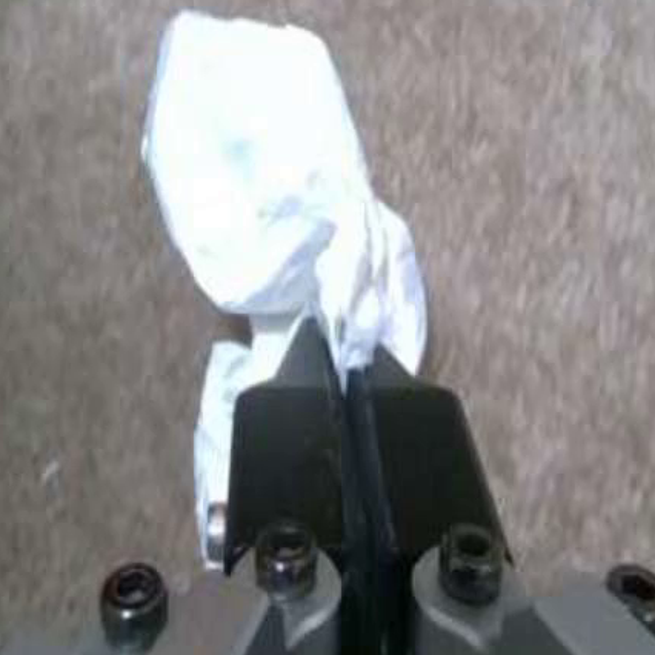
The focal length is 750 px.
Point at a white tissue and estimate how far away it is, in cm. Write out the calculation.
Location: (285, 237)
Endpoints: (195, 277), (411, 245)
Apparent span = √((411 − 195)² + (277 − 245)²) = 218 px
Actual span ≈ 4.3 cm
Distance from the camera = focal length × actual span / apparent span = 750 × 4.3 / 218 = 14.8 cm
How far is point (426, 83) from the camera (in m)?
0.19
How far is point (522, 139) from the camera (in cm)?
18.0
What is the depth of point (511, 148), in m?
0.18
